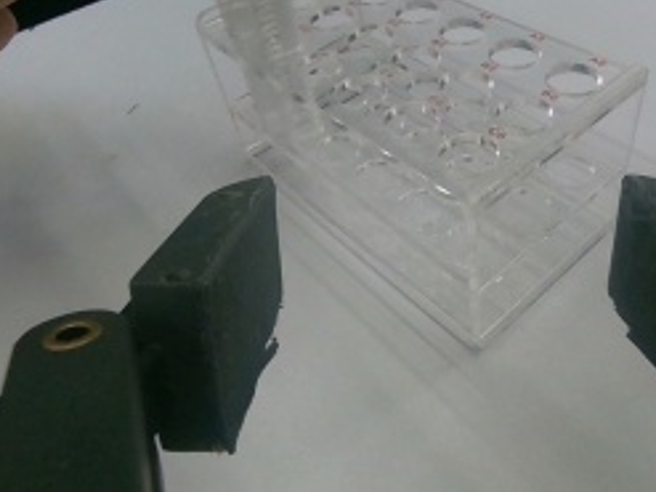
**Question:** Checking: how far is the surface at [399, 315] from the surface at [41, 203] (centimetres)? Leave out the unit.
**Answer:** 19.0

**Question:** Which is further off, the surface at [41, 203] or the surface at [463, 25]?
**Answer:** surface at [41, 203]

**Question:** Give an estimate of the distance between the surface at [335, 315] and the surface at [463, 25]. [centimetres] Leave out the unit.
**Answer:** 11.7

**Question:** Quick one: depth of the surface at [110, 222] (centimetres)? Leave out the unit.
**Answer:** 27.9

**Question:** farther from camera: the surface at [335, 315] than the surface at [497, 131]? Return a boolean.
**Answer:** True

